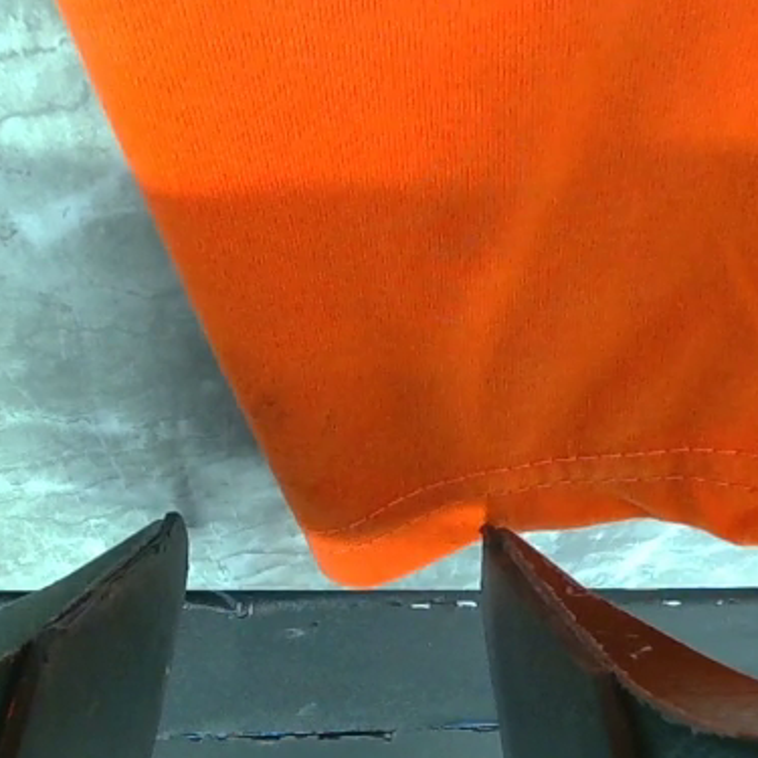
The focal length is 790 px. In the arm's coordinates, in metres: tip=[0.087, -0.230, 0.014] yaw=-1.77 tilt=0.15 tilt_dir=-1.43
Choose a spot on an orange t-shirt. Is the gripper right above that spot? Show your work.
Orange t-shirt: pixel (548, 239)
Spot straight below the gripper: (331, 539)
Error right in the image ≈ 0.031 m
Error up in the image ≈ 0.061 m
Image right, in the arm's axes = (cos(yaw), sin(yaw)) = (cos(-1.77), sin(-1.77)) = (-0.198, -0.980)
Image up, in the arm's axes = (-sin(yaw), cos(yaw)) = (0.980, -0.198)
Move = error right * image right + error up * image up = 0.031 * (-0.198, -0.980) + 0.061 * (0.980, -0.198) = (0.054, -0.042) m
Goal = tip + move = (0.087, -0.230) + (0.054, -0.042) = (0.141, -0.272) m
Length of the move = sqrt(0.054^2 + (-0.042)^2) = 0.068 m
Lined up (within 0.02 m)? 0.068 >= 0.02, so no
